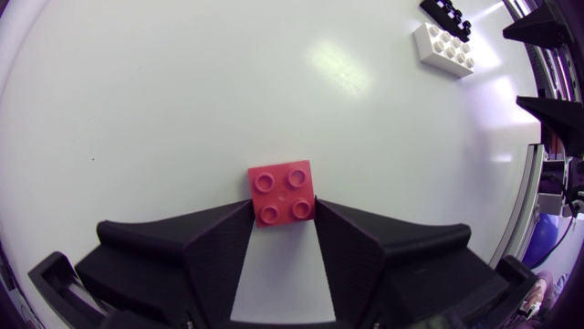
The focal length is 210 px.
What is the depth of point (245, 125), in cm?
12.1
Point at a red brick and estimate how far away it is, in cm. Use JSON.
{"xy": [284, 194], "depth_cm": 9.7}
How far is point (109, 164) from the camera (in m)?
0.112
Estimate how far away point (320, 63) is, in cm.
12.6
